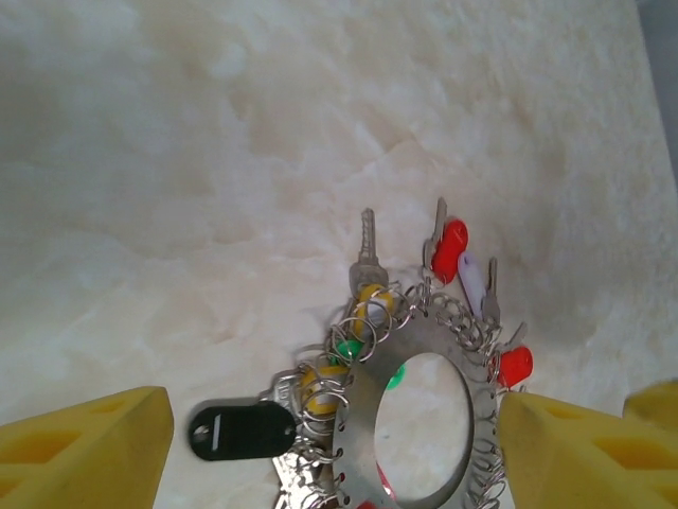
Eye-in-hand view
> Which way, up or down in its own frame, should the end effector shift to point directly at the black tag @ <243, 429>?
Down
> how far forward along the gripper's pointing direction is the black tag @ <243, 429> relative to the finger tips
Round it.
0.06 meters
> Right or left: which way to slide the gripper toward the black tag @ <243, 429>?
Left
